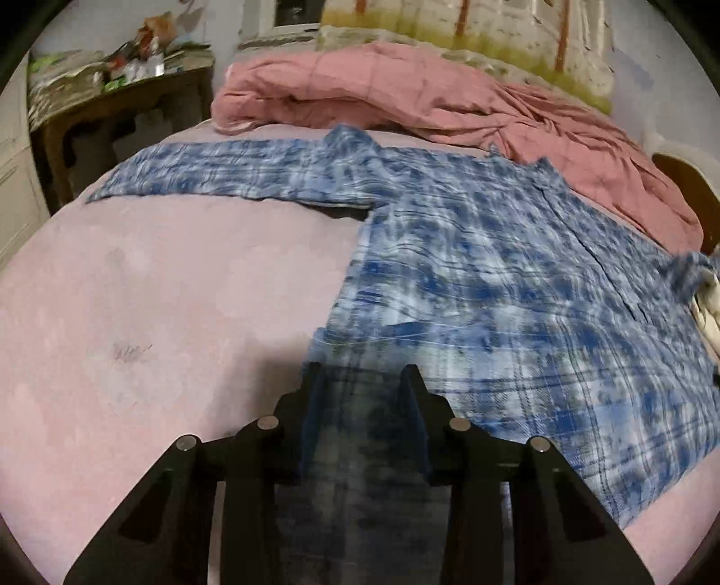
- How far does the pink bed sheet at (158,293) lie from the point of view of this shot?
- 14.4 centimetres.
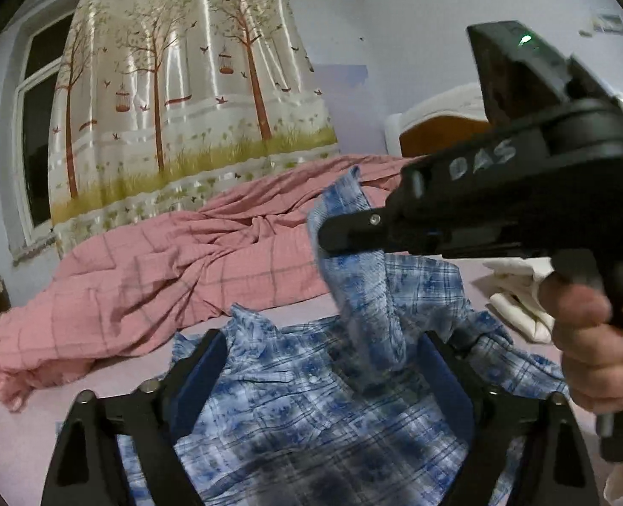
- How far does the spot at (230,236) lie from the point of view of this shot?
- 67.5 centimetres.
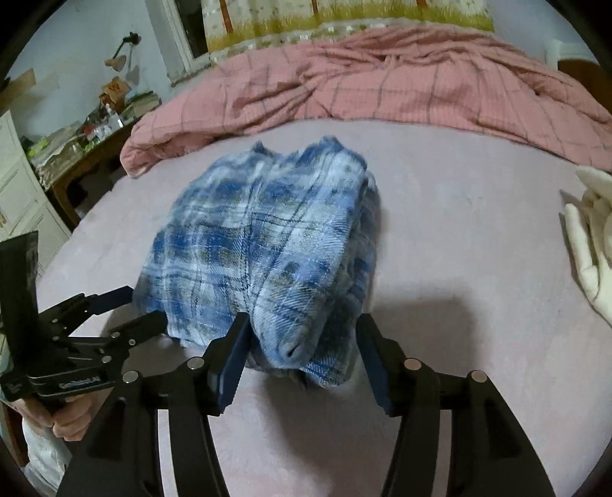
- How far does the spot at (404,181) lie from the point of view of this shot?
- 25.6 centimetres.
